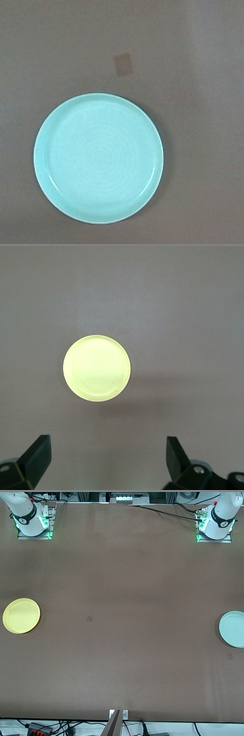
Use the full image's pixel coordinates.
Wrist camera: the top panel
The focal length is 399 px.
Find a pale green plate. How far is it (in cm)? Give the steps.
Pixel: (100, 158)
Edges: (33, 158), (163, 158)
Size in pixels = 163 − 33 = 130 px
Physical size ≈ 18.6 cm
Distance from the camera = focal length × physical size ÷ size in pixels = 399 × 18.6 ÷ 130 = 57.1 cm
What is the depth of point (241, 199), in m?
0.572
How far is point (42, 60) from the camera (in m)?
0.566
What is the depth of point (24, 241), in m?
0.588
